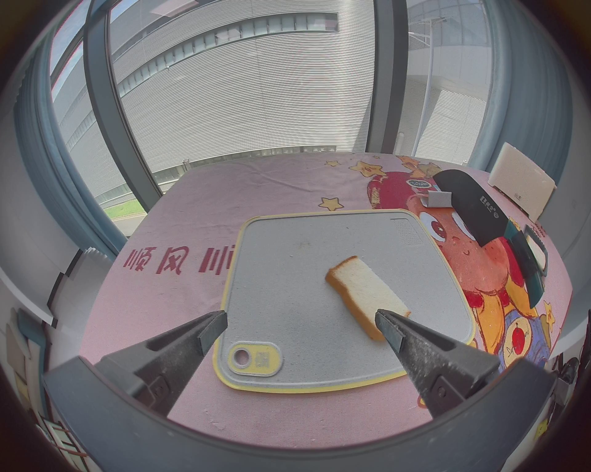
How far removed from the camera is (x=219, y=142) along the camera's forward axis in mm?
725

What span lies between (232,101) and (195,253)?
76.2cm

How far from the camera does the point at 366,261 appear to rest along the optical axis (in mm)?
166

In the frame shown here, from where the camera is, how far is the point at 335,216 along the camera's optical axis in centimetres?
22.0

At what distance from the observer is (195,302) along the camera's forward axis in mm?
148

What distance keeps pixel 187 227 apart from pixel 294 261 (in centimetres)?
18.8

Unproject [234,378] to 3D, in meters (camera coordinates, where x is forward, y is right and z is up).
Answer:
(0.097, -0.049, -0.115)

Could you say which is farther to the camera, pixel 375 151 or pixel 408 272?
pixel 375 151

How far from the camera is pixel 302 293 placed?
0.15m

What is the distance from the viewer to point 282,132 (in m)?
0.69

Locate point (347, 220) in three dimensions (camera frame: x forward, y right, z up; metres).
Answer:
(0.213, 0.072, 0.022)

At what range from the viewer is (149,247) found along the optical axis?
20.8 centimetres

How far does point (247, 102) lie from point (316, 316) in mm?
847

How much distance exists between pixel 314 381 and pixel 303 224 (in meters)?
0.17

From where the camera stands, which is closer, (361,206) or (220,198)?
(361,206)

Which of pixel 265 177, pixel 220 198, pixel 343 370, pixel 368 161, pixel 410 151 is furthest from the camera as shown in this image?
pixel 410 151

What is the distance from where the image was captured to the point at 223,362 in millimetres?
106

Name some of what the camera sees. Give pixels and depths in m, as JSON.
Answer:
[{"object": "half slice", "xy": [364, 293], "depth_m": 0.128}]
